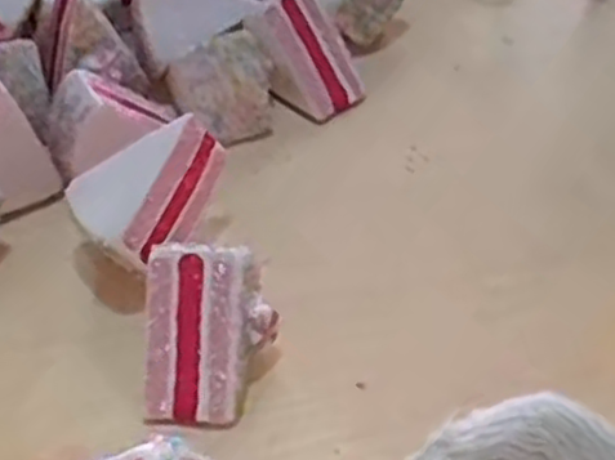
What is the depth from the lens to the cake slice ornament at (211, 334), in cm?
46.7
